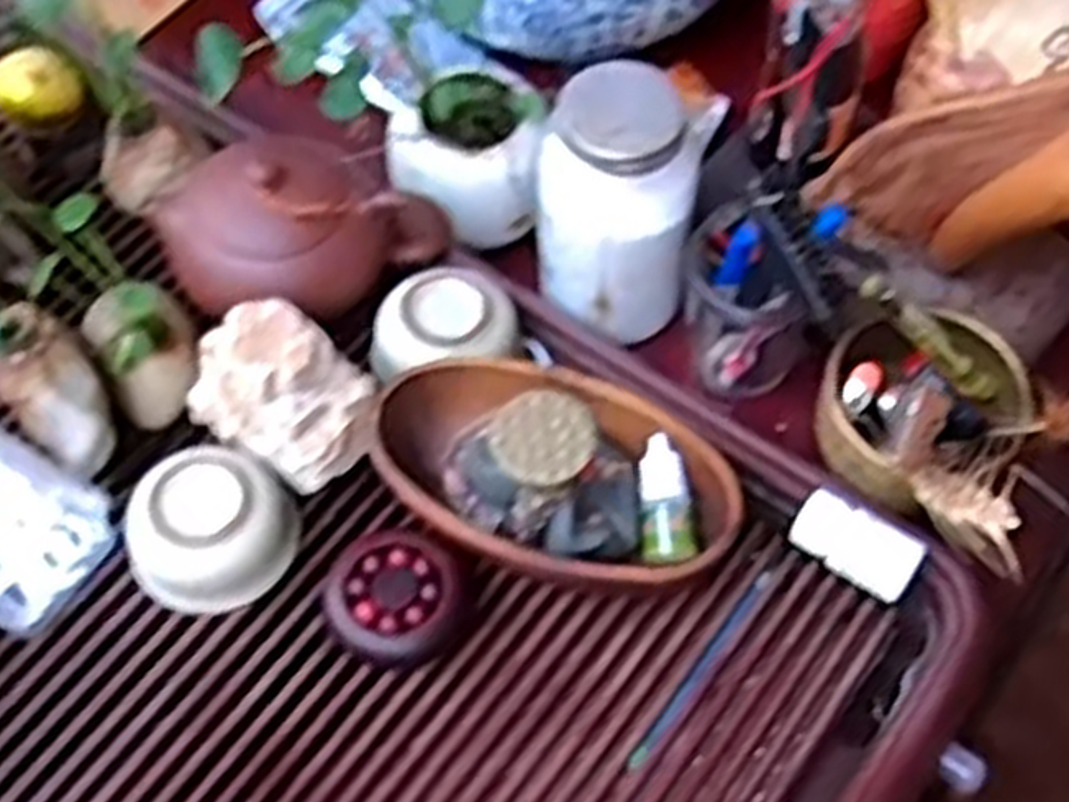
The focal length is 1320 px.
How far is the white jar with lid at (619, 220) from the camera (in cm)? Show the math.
Opposite edges: (641, 61), (597, 331)
Real span: about 12.2 cm
Span in pixels = sqrt((641 - 597)^2 + (331 - 61)^2) = 274 px
Depth = focal length * real span / span in pixels = 1320 * 12.2 / 274 = 58.8 cm
